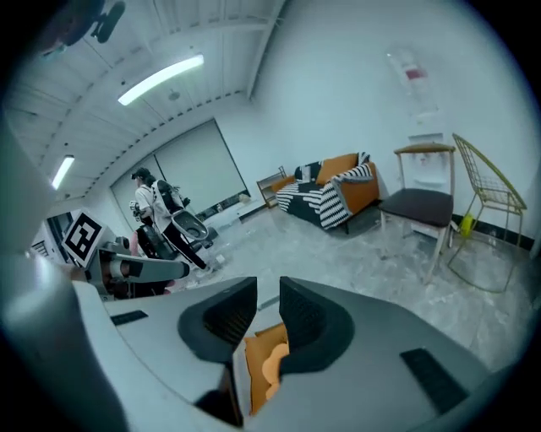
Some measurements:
Input: How far is pixel (248, 210) from where the picture was taken, in feet? Return JSON.
Output: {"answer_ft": 10.3}
Input: distance from camera to pixel (155, 240), in feet? Return JSON.
Output: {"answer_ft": 7.8}
Input: Depth-wise, pixel (211, 219) or pixel (336, 144): which comes first? Return JSON.
Output: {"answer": "pixel (336, 144)"}
Input: How far from the camera would you say pixel (221, 272) is, in feet? Return JSON.
Output: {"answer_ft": 4.6}
Input: the depth at pixel (209, 270), in feet? Return JSON.
Output: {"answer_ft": 5.2}
